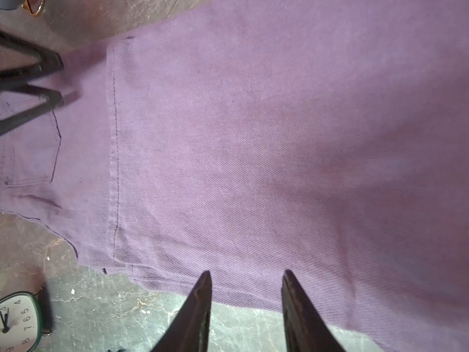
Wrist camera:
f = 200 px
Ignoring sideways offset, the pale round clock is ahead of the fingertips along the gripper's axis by 0.102 m.
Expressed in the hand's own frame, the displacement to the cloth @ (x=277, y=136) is 0.028 m right, 0.041 m up and 0.088 m forward.
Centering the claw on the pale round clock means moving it 0.339 m left and 0.245 m down.
